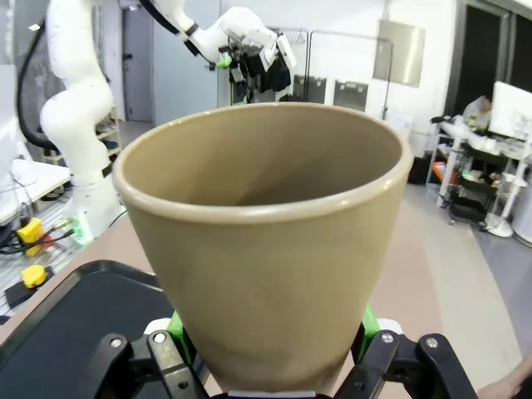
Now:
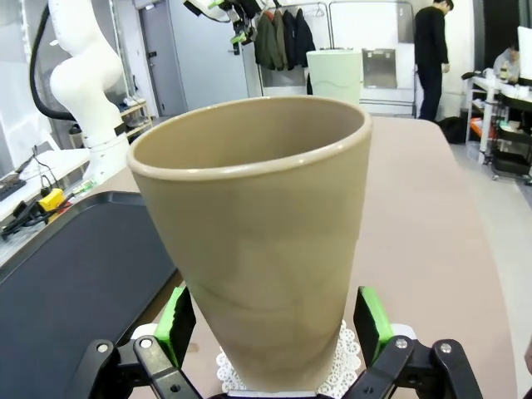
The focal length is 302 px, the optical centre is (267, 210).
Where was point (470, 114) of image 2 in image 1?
[433, 157]
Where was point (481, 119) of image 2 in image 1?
[444, 164]
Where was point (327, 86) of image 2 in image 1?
hidden
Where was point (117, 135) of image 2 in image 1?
[104, 176]
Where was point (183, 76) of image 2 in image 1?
[155, 84]
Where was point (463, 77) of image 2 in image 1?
[432, 121]
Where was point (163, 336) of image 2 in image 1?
on the gripper
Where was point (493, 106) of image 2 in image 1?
[458, 154]
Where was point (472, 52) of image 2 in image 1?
[444, 97]
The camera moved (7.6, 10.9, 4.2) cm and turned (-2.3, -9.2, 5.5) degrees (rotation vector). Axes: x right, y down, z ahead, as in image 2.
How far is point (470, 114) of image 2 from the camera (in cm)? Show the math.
In image 1: (433, 157)
Lens distortion: too large to triangulate
Depth by eye ≈ 236.3 cm
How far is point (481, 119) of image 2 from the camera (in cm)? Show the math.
In image 1: (444, 164)
Lens distortion: too large to triangulate
Depth by eye ≈ 225.4 cm
